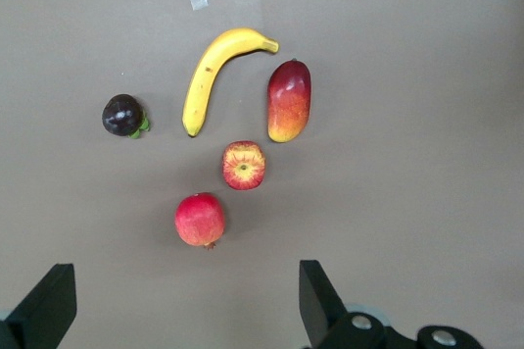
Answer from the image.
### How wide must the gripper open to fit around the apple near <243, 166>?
About 0.064 m across.

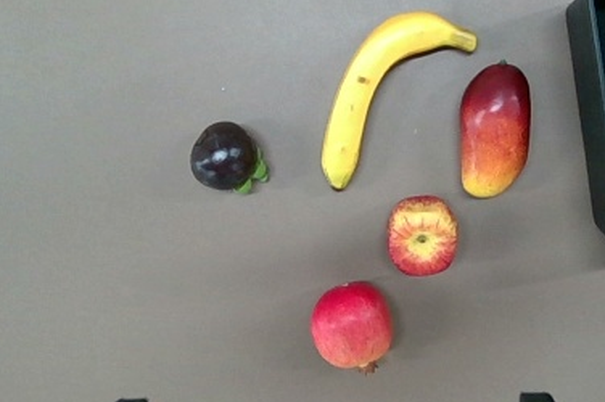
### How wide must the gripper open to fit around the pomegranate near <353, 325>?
About 0.075 m across.

